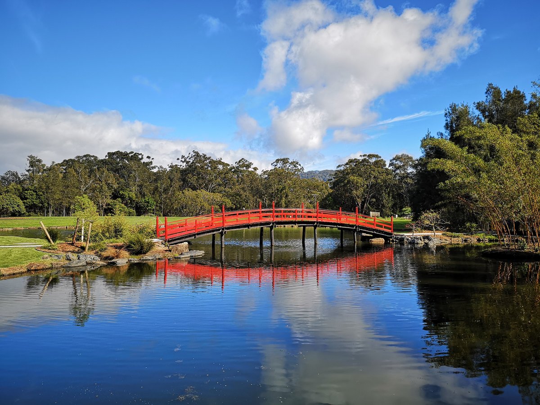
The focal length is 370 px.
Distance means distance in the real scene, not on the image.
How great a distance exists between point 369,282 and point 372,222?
1864cm

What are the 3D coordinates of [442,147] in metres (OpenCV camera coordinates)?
(12.83, -4.06, 27.84)

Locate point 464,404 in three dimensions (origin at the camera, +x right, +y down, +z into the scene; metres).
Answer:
(3.51, 3.64, 6.76)

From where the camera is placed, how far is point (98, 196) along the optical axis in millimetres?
64500

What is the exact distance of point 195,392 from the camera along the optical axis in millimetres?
7180

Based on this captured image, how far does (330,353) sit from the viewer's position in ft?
29.6

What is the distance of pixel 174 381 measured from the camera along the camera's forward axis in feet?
24.8

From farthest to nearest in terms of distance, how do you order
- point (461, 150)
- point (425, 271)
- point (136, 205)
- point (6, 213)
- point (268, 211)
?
point (136, 205), point (6, 213), point (268, 211), point (461, 150), point (425, 271)

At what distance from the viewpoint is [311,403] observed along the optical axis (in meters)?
6.79

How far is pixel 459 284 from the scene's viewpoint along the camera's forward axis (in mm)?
16453

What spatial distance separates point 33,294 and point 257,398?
37.6 ft

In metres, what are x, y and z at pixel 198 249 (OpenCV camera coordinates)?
(-5.88, 3.91, 30.86)

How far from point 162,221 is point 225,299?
35.0 m

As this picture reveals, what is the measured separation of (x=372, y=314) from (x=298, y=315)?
2.38 meters

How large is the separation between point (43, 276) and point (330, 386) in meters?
15.9

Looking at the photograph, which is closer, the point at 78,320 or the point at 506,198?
the point at 78,320

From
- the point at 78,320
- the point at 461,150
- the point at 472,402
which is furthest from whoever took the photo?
the point at 461,150

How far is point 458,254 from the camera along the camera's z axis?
26266 millimetres

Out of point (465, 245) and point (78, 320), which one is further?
point (465, 245)

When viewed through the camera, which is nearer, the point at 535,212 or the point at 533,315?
the point at 533,315

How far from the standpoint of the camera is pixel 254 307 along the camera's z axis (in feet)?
42.8

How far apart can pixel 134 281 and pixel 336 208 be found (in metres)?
62.6

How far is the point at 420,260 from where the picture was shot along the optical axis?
941 inches
